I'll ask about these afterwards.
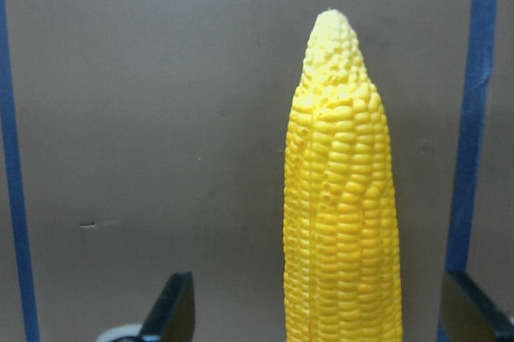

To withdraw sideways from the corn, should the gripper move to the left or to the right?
left
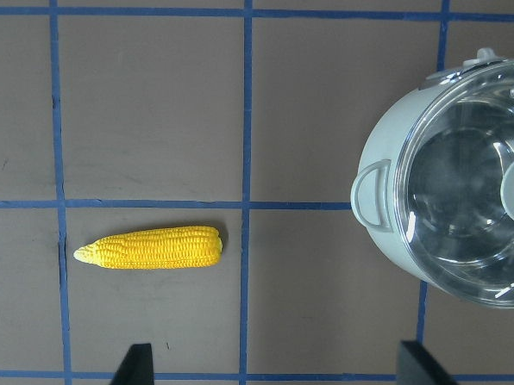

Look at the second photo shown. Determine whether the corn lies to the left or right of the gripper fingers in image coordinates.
left
